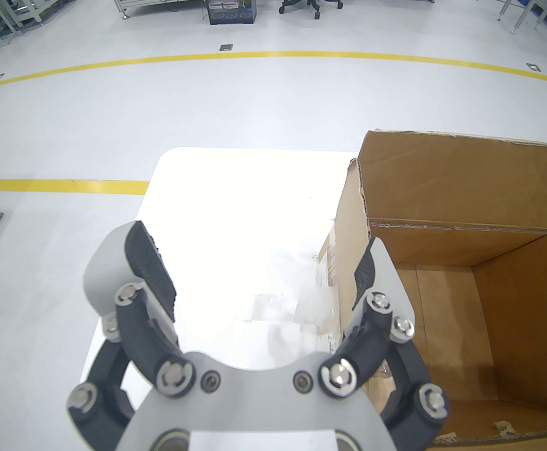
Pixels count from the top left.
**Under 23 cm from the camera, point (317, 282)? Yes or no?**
No

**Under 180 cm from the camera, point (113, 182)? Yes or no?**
Yes

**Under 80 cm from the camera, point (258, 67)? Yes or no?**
No

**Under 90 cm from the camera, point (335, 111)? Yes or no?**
No

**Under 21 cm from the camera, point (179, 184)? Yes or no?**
No

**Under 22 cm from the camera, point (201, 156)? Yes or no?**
No

